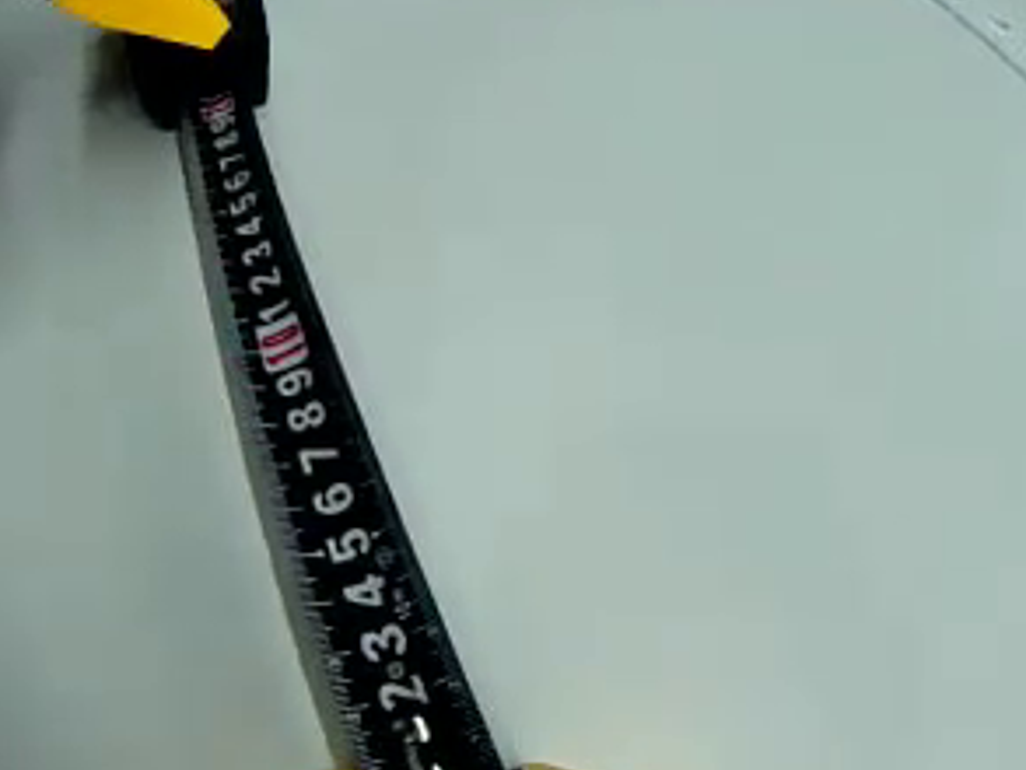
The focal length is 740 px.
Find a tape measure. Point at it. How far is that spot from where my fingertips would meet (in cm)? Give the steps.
Where the fingertips would meet: at (470, 763), depth ≈ 12.5 cm
Tape measure: at (362, 610), depth ≈ 12.9 cm
Forward = object depth - fingertip depth = 12.9 - 12.5 = 0.4 cm
Right of the fingertips ≈ -1.9 cm
Down from the fingertips ≈ -2.9 cm
Straight-line distance = √(forward² + right² + down²) = √(0.4² + (-1.9)² + (-2.9)²) = 3.5 cm
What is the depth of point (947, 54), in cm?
26.2
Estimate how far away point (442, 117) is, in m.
0.212
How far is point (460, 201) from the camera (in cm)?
19.4
